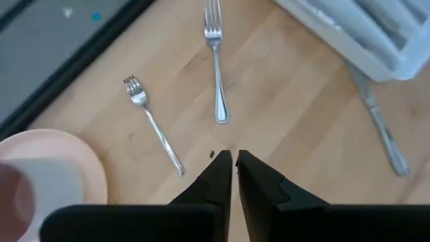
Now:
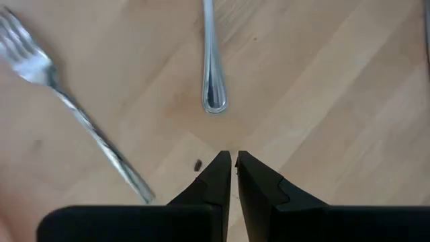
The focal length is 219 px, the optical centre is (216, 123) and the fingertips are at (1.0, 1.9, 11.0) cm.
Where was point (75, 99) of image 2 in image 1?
[152, 112]
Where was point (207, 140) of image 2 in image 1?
[218, 138]
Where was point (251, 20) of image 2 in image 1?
[241, 75]
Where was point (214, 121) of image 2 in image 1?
[222, 127]
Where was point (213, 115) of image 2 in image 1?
[221, 124]
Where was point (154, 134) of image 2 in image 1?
[189, 133]
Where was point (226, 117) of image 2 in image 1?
[228, 126]
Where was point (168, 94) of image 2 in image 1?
[197, 112]
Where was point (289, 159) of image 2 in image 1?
[271, 155]
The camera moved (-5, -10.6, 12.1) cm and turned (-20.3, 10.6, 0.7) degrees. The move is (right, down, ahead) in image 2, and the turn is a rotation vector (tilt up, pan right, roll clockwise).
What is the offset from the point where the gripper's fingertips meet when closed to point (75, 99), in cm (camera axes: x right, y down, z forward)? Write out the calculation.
Same point in image 1: (152, 112)
Lens distortion: small
Corrected for the turn = (152, 112) rotated by (20.3, -10.6, -0.7) degrees = (96, 26)
Disparity in y = 26 − 99 = -73 px
Pixels from centre = 26 − 123 = -97 px
Depth = (focal length × move down − pixels from centre × move ahead) ÷ disparity = (219 × (-10.6) − (-97) × 12.1) ÷ (-73) = (-2321.4 − (-1173.7)) ÷ (-73) = -1147.7 ÷ (-73) = 15.7 cm
Right of the camera = (x − centre x) × depth ÷ focal length = (75 − 216) × 15.7 ÷ 219 = -10.1 cm
Down from the camera = (y − centre y) × depth ÷ focal length = (99 − 123) × 15.7 ÷ 219 = -1.7 cm
From the fingertips = (right, down, depth) − fingertips = (-10.1, -1.7, 15.7) − (1.0, 1.9, 11.0) = (-11.1, -3.6, 4.7) cm
Would the fingertips close on that exact spot? no
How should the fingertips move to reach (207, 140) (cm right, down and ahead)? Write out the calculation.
Same point in image 1: (218, 138)
Lens distortion: small
Corrected for the turn = (218, 138) rotated by (20.3, -10.6, -0.7) degrees = (176, 58)
Disparity in y = 58 − 140 = -82 px
Pixels from centre = 58 − 123 = -65 px
Depth = (focal length × move down − pixels from centre × move ahead) ÷ disparity = (219 × (-10.6) − (-65) × 12.1) ÷ (-82) = (-2321.4 − (-786.5)) ÷ (-82) = -1534.9 ÷ (-82) = 18.7 cm
Right of the camera = (x − centre x) × depth ÷ focal length = (207 − 216) × 18.7 ÷ 219 = -0.8 cm
Down from the camera = (y − centre y) × depth ÷ focal length = (140 − 123) × 18.7 ÷ 219 = 1.5 cm
From the fingertips = (right, down, depth) − fingertips = (-0.8, 1.5, 18.7) − (1.0, 1.9, 11.0) = (-1.8, -0.4, 7.7) cm
Would the fingertips close on that exact spot? no
